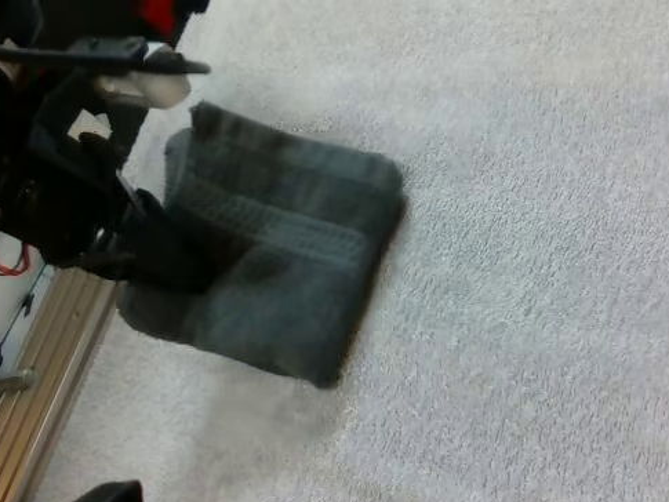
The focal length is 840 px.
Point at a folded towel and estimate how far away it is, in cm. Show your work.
Position in the image: (276, 264)
Endpoints: (229, 357), (297, 136)
Apparent span = √((297 - 229)² + (357 - 136)²) = 231 px
Physical span ≈ 15.6 cm
Depth = focal length · physical span / apparent span = 840 · 15.6 / 231 = 56.7 cm
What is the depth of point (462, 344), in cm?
47.1
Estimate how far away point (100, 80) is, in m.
0.44
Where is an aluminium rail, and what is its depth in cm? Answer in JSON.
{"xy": [22, 413], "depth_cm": 65.2}
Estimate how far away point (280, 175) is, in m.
0.55
